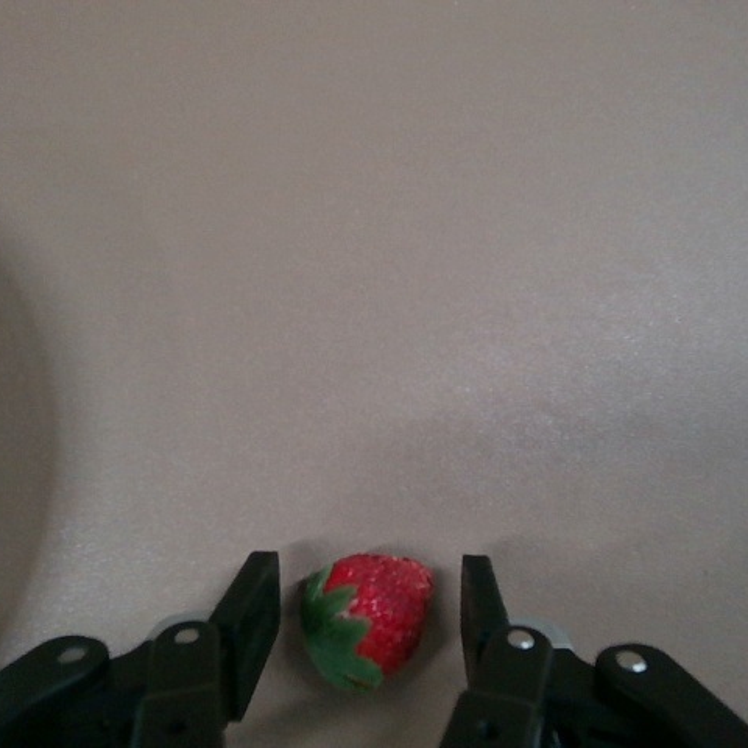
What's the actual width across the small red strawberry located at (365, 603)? 3.0 cm
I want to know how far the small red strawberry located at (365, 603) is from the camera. 14.1 cm
